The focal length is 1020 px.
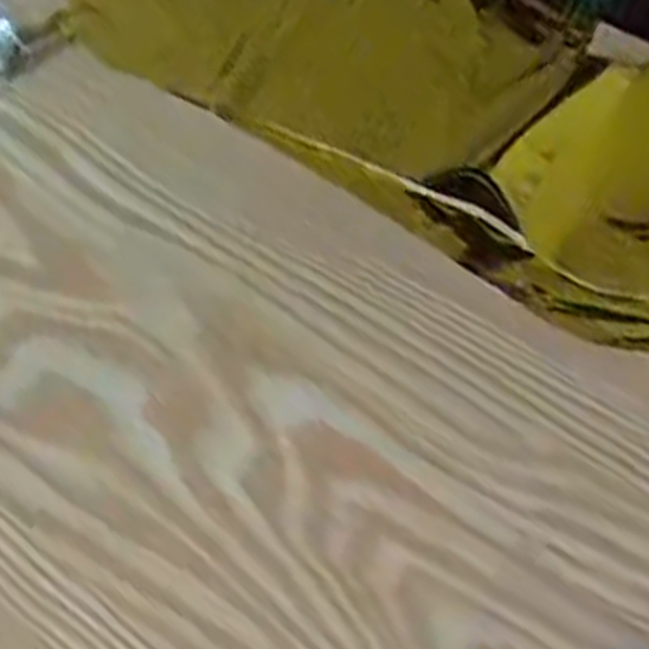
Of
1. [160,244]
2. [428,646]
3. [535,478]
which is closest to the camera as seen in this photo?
[428,646]

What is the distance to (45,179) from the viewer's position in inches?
17.85

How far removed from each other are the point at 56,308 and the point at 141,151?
0.098 metres

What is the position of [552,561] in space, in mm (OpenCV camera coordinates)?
(75, 78, 338)

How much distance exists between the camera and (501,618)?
1.062 ft

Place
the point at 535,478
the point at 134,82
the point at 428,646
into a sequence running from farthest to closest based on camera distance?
the point at 134,82
the point at 535,478
the point at 428,646

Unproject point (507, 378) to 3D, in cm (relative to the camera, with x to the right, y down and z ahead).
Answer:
(6.8, 2.0, 38.4)

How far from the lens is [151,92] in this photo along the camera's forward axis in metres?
0.491

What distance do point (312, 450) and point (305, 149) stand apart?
159mm

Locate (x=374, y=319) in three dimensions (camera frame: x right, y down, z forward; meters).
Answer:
(0.020, -0.002, 0.403)

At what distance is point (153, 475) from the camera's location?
1.165 ft

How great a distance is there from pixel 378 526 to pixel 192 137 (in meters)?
0.213

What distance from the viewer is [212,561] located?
335 millimetres

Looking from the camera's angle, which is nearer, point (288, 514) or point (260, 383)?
point (288, 514)

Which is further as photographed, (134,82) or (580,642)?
(134,82)

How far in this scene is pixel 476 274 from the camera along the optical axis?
0.421m

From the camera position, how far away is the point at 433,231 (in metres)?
0.438

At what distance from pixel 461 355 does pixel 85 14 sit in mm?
273

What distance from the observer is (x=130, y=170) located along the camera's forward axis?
45.7 cm

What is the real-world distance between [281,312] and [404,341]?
5.0 centimetres

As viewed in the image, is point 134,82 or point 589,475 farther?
point 134,82

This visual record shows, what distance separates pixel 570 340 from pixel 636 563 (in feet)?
0.309

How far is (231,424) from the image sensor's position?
1.211 ft
